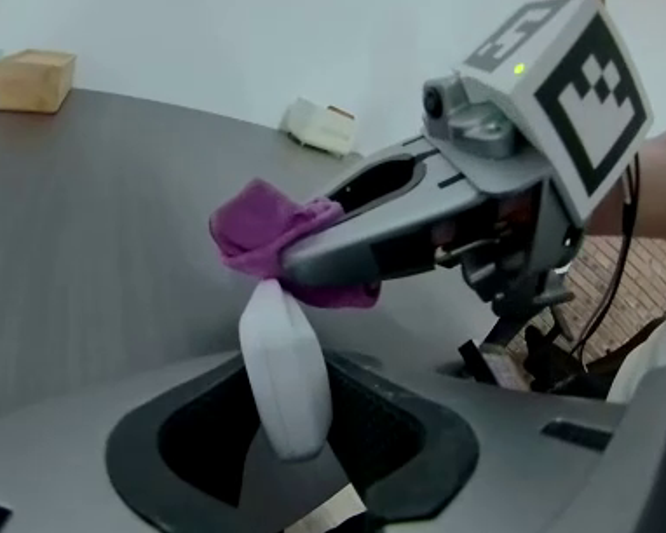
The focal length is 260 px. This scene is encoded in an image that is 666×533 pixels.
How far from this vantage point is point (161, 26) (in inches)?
14.35

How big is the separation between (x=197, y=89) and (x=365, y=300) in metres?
0.704

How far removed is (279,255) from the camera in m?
0.138

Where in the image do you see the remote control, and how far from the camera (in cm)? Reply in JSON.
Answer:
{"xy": [283, 352], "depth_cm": 7.5}

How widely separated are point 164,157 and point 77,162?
0.121m

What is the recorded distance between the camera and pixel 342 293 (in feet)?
0.508

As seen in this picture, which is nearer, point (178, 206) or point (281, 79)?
point (178, 206)

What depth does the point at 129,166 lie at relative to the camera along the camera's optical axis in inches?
9.51

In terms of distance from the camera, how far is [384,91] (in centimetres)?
90.5

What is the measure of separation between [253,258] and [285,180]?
0.329 m

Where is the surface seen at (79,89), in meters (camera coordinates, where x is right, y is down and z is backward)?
(-0.558, -0.385, -0.335)

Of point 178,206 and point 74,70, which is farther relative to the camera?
point 74,70

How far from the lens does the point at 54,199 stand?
5.92 inches

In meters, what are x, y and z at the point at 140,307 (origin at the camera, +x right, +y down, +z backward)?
(-0.123, 0.031, -0.144)

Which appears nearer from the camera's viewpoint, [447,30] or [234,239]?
[234,239]

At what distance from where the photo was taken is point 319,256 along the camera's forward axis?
125 millimetres

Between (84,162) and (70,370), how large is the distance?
0.253 m

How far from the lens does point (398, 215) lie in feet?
0.371
